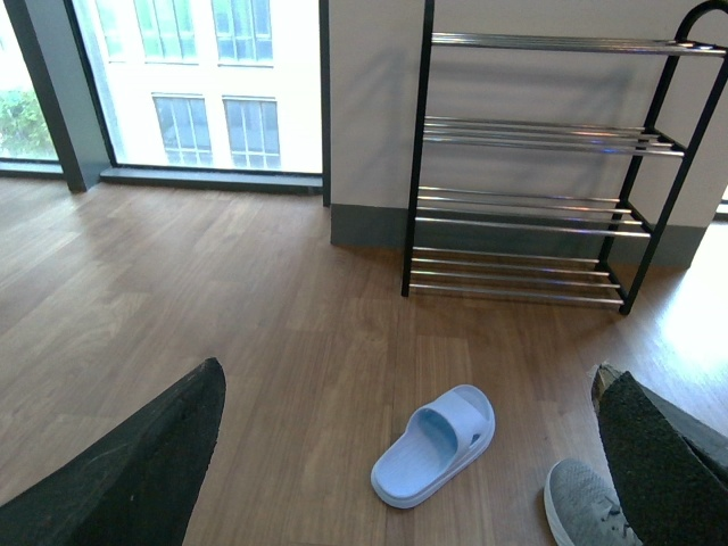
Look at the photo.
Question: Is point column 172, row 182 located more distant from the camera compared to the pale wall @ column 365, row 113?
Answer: yes

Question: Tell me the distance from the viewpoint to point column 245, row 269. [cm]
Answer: ~109 cm

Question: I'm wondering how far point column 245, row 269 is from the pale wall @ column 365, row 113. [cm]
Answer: ~46 cm

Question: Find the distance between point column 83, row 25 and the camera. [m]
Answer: ~1.42 m

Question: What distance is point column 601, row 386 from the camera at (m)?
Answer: ~0.10 m

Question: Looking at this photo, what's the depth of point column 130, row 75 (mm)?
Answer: ~1605 mm

